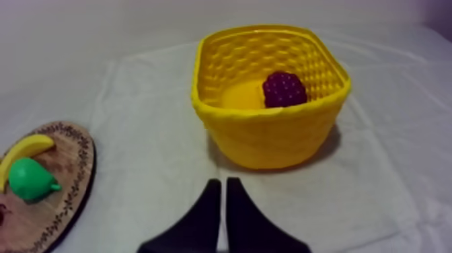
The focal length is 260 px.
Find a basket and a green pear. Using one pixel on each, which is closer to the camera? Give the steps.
Basket: at (269, 138), depth ≈ 26.2 cm
Green pear: at (33, 183), depth ≈ 30.5 cm
Depths: 26.2 < 30.5
Answer: basket
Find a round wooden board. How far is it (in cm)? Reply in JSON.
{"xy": [38, 222], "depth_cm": 28.3}
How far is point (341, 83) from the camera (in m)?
0.28
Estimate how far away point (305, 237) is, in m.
0.25
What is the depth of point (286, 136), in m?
0.26
